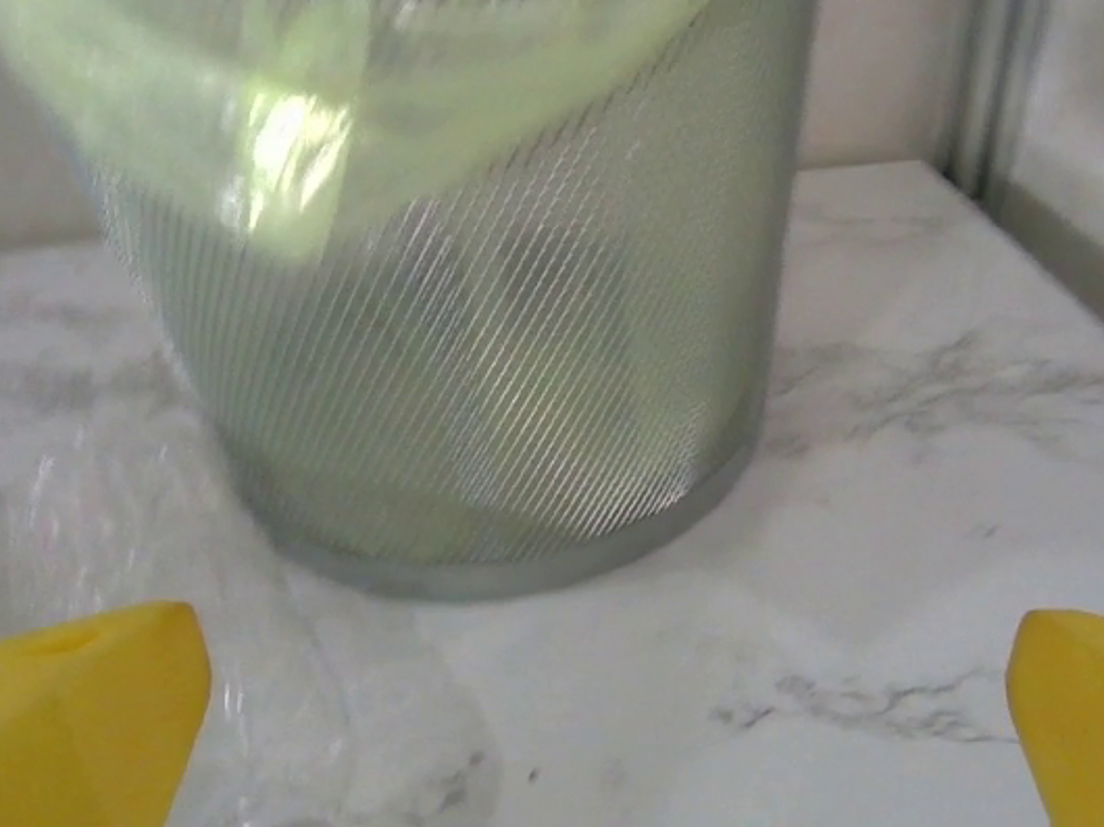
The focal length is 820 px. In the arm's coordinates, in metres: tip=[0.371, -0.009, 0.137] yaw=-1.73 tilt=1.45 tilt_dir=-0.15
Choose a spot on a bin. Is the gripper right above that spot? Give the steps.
Bin: at (523, 348)
Where the gripper would land: below the picture
Gap right in the picture ≈ -0.022 m
Gap up in the picture ≈ 0.099 m
Picture right, in the arm's axes = (cos(yaw), sin(yaw)) = (cos(-1.73), sin(-1.73)) = (-0.159, -0.987)
Picture up, in the arm's axes = (-sin(yaw), cos(yaw)) = (0.987, -0.159)
Move = gap right × picture right + gap up × picture up = -0.022 × (-0.159, -0.987) + 0.099 × (0.987, -0.159) = (0.101, 0.006) m
Target = tip + move = (0.371, -0.009) + (0.101, 0.006) = (0.472, -0.003) m
Distance to move = √(0.101² + 0.006²) = 0.101 m
Lined up (within 0.02 m)? 0.101 ≥ 0.02, so no
